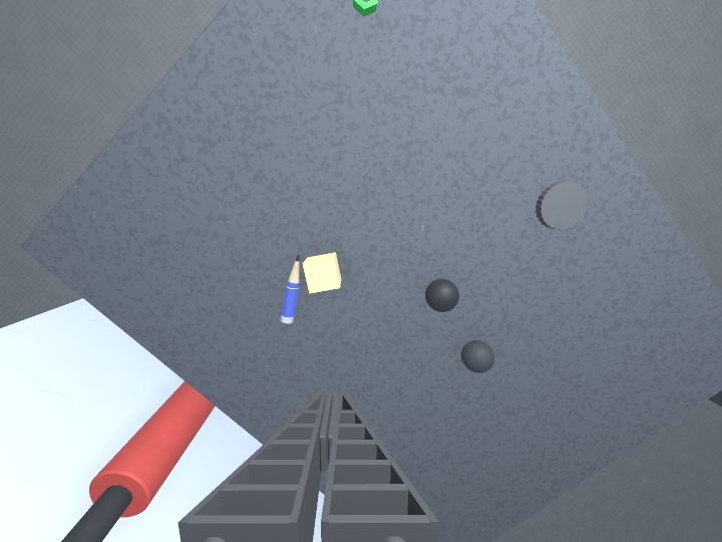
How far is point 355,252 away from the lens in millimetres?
383

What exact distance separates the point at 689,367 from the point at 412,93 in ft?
1.835

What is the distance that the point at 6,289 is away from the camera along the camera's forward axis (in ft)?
3.579

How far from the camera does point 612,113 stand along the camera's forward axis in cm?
99.3

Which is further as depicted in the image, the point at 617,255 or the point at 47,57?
the point at 47,57

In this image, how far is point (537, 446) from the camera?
0.462 m

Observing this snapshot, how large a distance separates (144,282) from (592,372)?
0.642 meters

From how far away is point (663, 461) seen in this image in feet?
4.420

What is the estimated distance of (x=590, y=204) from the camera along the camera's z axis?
37.4 cm

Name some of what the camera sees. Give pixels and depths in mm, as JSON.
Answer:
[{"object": "cap", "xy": [562, 205], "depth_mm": 363}, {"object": "marker", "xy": [291, 294], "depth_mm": 377}, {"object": "ball", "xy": [442, 295], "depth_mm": 356}, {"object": "cube", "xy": [322, 272], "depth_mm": 349}]

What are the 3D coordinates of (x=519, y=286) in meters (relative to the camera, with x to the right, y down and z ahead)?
(0.216, 0.021, 0.399)

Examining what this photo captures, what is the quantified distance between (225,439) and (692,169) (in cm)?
171.7

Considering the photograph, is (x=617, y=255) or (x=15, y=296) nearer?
(x=617, y=255)

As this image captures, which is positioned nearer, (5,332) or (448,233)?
(448,233)

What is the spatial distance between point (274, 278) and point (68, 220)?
0.856 ft

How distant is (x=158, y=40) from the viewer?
0.915m

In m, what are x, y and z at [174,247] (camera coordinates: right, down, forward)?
(-0.239, -0.030, 0.376)

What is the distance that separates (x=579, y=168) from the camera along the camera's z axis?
36.4 cm
